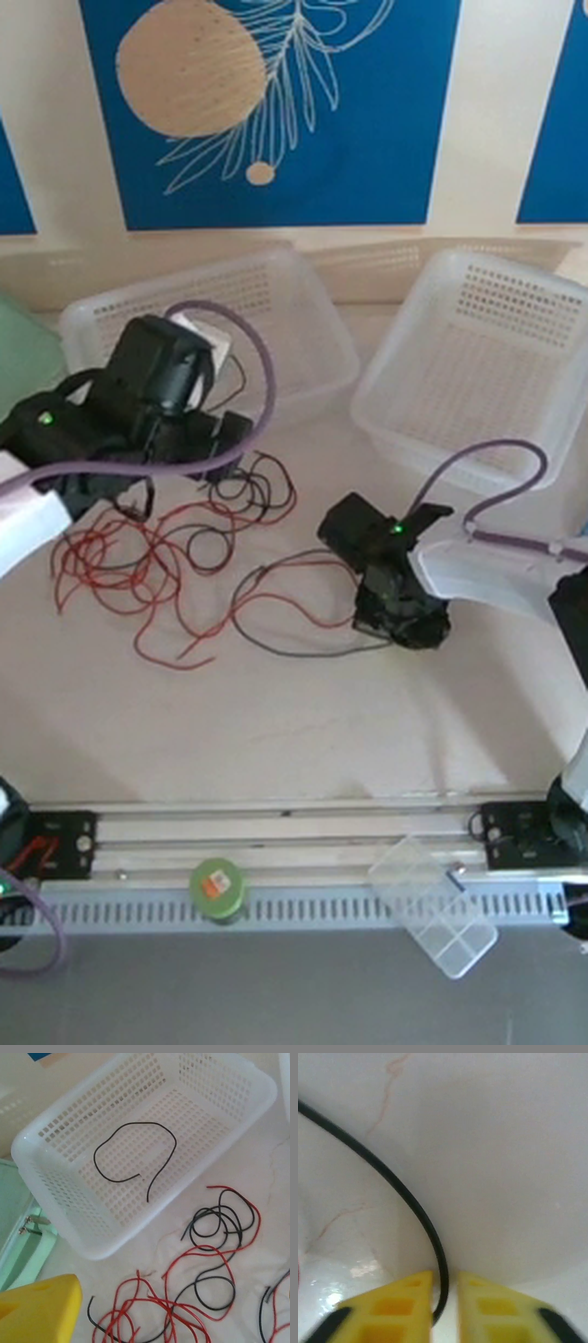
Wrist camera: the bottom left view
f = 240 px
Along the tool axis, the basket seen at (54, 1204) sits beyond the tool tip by 0.219 metres.
